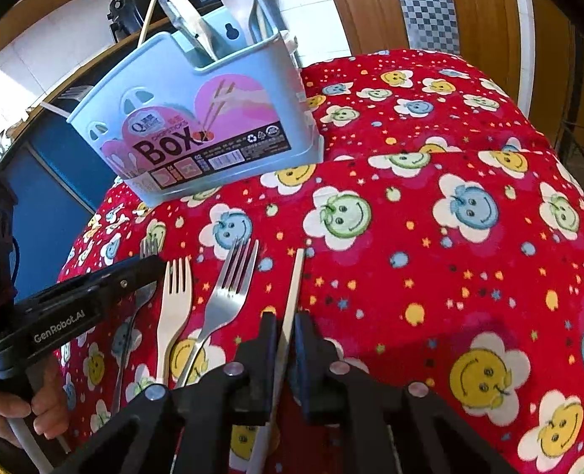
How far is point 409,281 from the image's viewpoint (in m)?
0.110

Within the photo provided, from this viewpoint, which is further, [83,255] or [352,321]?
[83,255]

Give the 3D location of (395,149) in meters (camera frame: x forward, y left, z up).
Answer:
(0.175, -0.078, 0.066)

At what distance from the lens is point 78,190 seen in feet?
1.517

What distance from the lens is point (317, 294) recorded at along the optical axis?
0.408 ft

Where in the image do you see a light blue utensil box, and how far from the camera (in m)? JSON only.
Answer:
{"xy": [198, 140], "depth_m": 0.164}

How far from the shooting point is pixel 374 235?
129 mm

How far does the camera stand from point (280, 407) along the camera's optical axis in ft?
0.312

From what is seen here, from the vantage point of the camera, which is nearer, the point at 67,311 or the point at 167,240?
the point at 67,311

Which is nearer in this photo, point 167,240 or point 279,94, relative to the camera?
point 279,94

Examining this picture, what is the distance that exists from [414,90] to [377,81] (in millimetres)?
50

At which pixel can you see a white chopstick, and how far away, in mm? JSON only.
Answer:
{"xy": [294, 281], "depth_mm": 131}

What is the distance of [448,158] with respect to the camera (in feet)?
0.433

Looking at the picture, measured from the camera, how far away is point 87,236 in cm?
27.4

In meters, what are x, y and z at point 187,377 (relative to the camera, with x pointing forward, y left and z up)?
(0.118, 0.058, -0.077)

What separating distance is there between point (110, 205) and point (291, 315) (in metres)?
0.346

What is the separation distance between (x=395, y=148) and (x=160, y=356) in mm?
214

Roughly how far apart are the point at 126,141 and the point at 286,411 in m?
0.209

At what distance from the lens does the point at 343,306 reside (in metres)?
0.114
